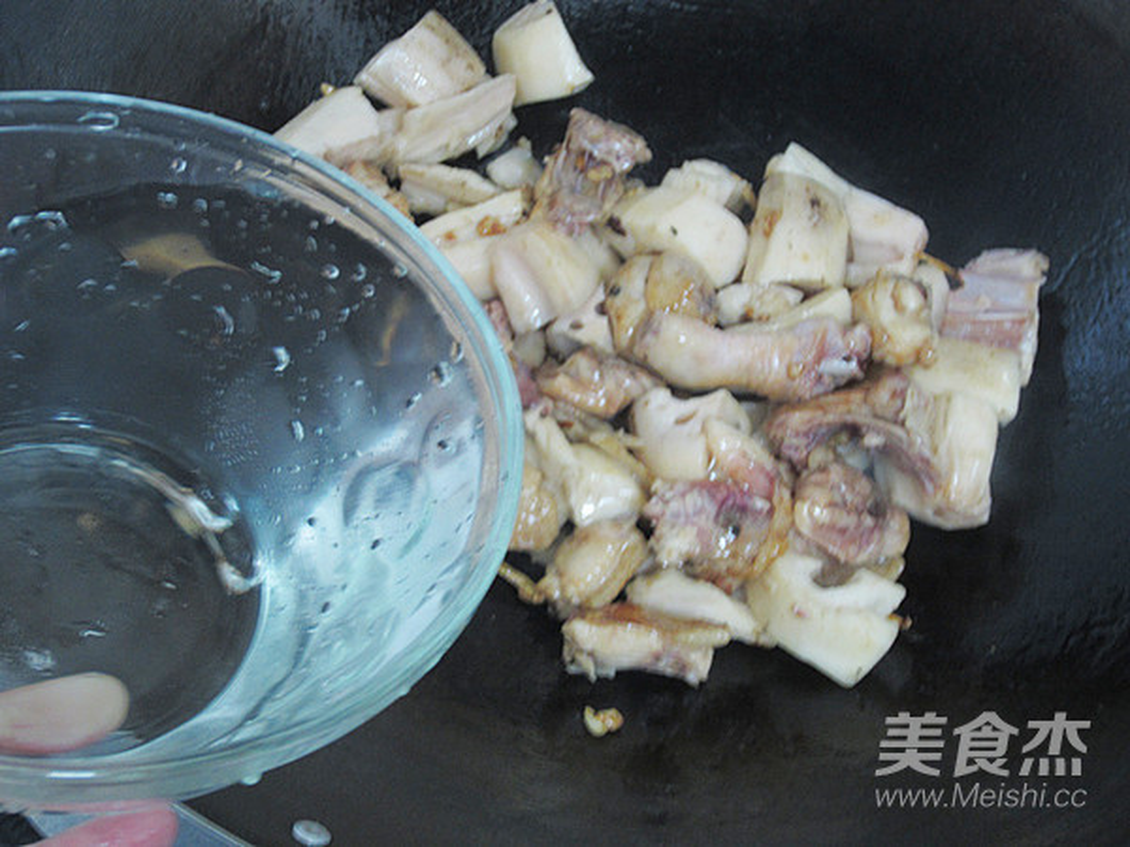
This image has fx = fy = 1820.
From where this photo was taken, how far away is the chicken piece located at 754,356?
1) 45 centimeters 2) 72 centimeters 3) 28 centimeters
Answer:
1) 45 centimeters
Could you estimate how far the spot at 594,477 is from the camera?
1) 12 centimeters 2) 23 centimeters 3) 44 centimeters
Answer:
3) 44 centimeters
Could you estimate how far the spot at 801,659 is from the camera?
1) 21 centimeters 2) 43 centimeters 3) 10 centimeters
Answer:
2) 43 centimeters
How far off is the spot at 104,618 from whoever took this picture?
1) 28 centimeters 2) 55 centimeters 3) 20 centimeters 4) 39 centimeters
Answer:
4) 39 centimeters
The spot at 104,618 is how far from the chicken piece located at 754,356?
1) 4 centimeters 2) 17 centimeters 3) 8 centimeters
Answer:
2) 17 centimeters
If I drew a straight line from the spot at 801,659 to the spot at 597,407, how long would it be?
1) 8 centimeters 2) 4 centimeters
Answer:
1) 8 centimeters
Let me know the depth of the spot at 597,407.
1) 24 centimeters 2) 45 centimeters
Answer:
2) 45 centimeters
